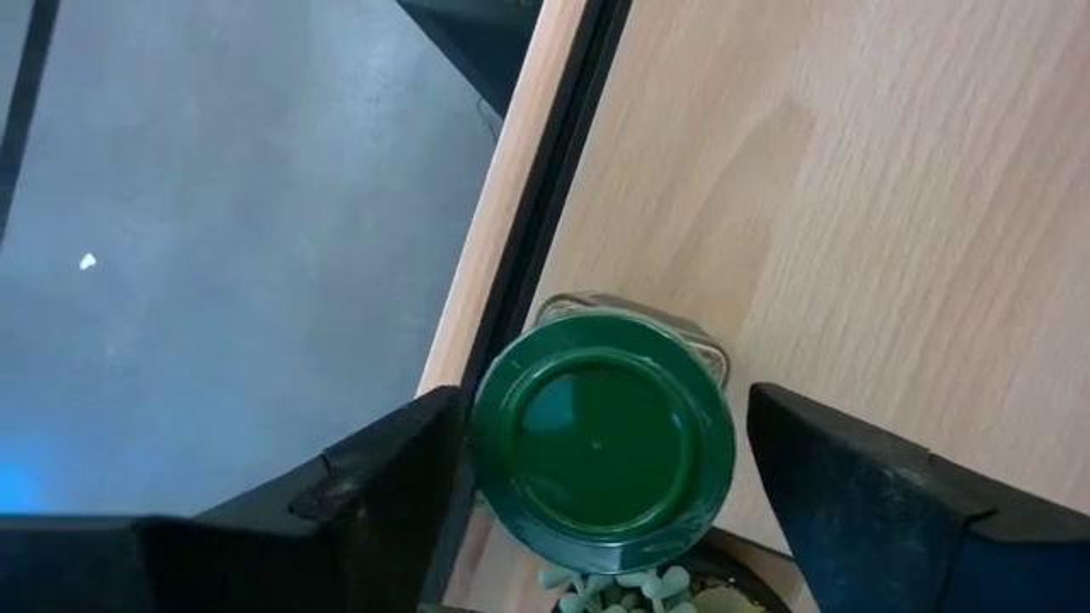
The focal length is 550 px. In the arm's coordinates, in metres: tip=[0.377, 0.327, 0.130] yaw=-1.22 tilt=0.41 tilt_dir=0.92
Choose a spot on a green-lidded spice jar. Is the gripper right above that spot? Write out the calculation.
Green-lidded spice jar: at (600, 445)
Going straight down, the gripper lands at: (599, 407)
Error right in the picture ≈ 0.003 m
Error up in the picture ≈ -0.002 m
Picture right, in the arm's axes = (cos(yaw), sin(yaw)) = (cos(-1.22), sin(-1.22)) = (0.344, -0.939)
Picture up, in the arm's axes = (-sin(yaw), cos(yaw)) = (0.939, 0.344)
Move = error right × picture right + error up × picture up = 0.003 × (0.344, -0.939) + (-0.002) × (0.939, 0.344) = (-0.001, -0.004) m
New position = tip + move = (0.377, 0.327) + (-0.001, -0.004) = (0.376, 0.323) m
Length of the move = √((-0.001)² + (-0.004)²) = 0.004 m
Lined up (within 0.02 m)? 0.004 < 0.02, so yes
